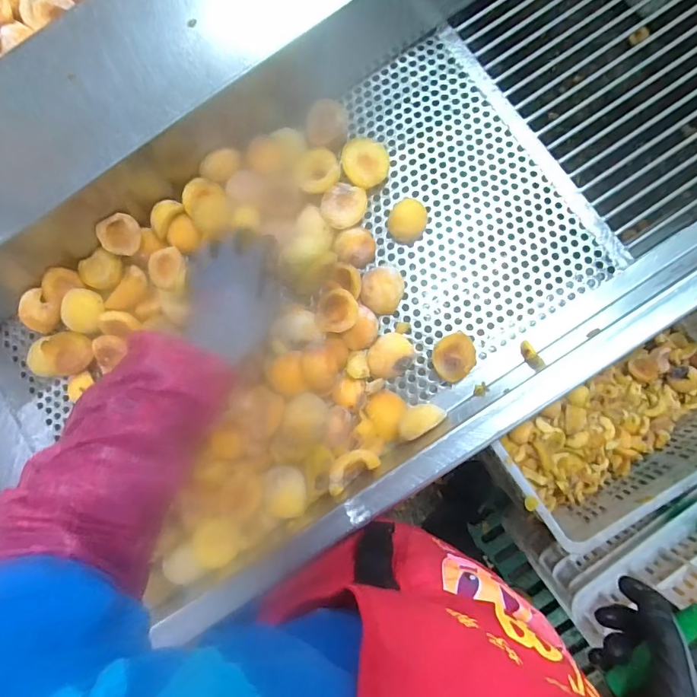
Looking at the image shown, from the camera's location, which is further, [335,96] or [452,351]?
[335,96]

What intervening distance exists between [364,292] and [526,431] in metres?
0.55

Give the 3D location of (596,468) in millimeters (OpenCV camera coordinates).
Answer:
(512, 247, 894)

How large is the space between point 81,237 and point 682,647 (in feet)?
2.52

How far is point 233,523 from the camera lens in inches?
20.51

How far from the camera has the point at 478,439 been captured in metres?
0.42

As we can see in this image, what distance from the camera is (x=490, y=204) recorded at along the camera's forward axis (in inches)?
22.55

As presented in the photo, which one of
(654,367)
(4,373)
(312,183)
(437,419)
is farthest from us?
(654,367)

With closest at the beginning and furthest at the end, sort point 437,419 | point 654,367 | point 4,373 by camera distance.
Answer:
point 437,419, point 4,373, point 654,367

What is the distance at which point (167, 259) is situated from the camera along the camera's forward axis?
574mm

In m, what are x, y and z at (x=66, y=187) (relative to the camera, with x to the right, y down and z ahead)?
(-0.315, -0.180, 0.486)

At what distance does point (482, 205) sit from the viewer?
57.3cm

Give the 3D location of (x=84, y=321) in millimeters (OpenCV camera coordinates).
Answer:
(-361, -37, 593)

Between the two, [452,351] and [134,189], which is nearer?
[452,351]

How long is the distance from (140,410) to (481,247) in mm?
442

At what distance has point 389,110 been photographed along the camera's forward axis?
1.964 feet

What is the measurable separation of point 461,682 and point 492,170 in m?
0.56

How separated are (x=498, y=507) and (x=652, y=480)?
1.875 ft

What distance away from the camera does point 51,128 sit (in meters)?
0.50

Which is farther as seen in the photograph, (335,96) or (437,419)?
(335,96)

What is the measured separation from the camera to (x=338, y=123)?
0.56 m

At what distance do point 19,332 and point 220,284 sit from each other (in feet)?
1.22

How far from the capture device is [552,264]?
0.56 m
